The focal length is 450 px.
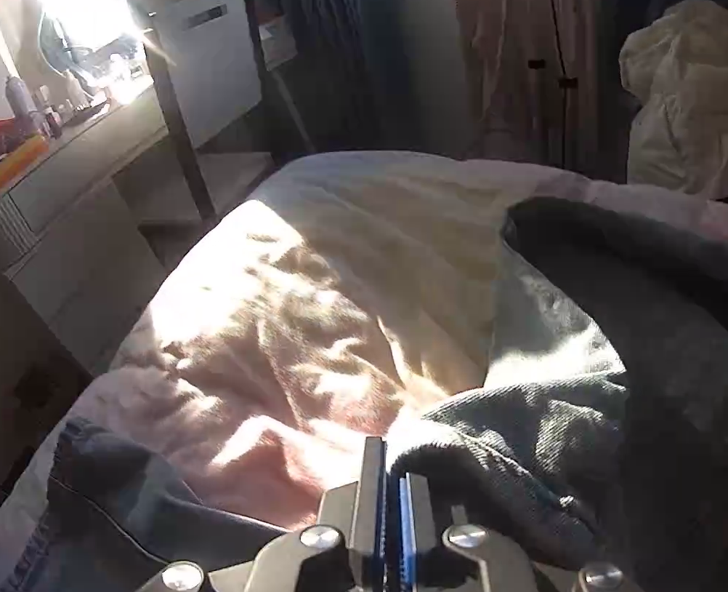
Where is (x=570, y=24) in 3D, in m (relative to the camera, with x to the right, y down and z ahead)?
(0.514, -0.711, 0.900)

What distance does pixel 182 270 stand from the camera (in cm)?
40.9

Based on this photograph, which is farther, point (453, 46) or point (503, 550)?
point (453, 46)

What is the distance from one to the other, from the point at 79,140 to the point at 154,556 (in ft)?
3.070

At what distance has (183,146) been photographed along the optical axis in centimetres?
87.4

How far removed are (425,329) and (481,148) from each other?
115.6cm

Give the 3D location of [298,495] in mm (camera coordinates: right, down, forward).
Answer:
(-39, 117, 243)

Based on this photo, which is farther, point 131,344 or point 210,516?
point 131,344

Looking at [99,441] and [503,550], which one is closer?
[503,550]

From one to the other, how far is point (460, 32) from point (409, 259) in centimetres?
110.0

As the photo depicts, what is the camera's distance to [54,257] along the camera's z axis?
81.4cm

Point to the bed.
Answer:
(312, 303)

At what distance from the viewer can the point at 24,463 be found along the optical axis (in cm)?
102.5

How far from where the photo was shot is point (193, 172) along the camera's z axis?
3.035 feet

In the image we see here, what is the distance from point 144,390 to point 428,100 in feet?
4.583

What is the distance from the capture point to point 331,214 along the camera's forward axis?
1.312 ft

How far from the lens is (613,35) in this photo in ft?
2.978

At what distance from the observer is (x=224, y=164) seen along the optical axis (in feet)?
4.018
